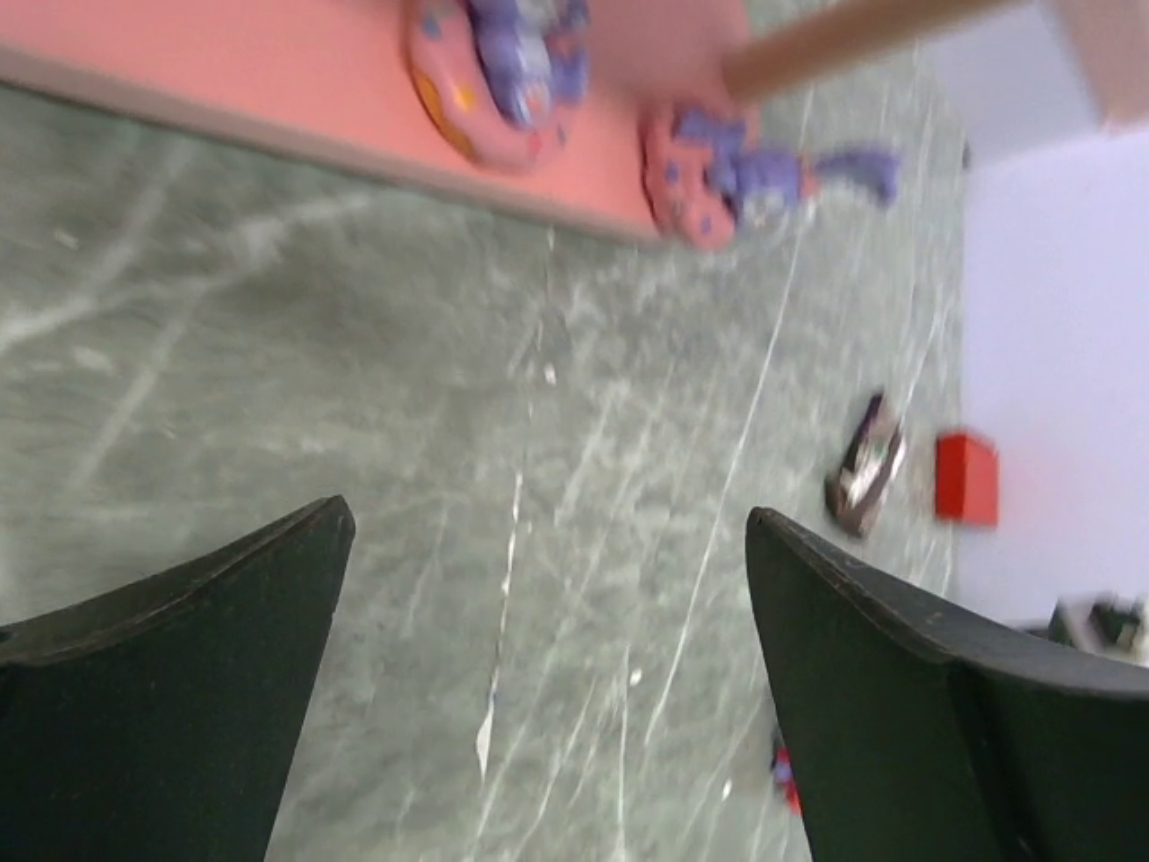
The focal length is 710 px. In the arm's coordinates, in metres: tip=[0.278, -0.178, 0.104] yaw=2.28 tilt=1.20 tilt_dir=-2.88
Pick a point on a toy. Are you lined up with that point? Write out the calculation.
Toy: at (499, 76)
Going straight down, the gripper lands at: (320, 516)
Offset right in the image ≈ 0.015 m
Offset up in the image ≈ 0.125 m
Image right, in the arm's axes = (cos(yaw), sin(yaw)) = (cos(2.28), sin(2.28)) = (-0.651, 0.759)
Image up, in the arm's axes = (-sin(yaw), cos(yaw)) = (-0.759, -0.651)
Move = offset right × image right + offset up × image up = 0.015 × (-0.651, 0.759) + 0.125 × (-0.759, -0.651) = (-0.105, -0.070) m
Target = tip + move = (0.278, -0.178) + (-0.105, -0.070) = (0.173, -0.248) m
Length of the move = √((-0.105)² + (-0.070)²) = 0.126 m
Lined up (within 0.02 m)? 0.126 ≥ 0.02, so no
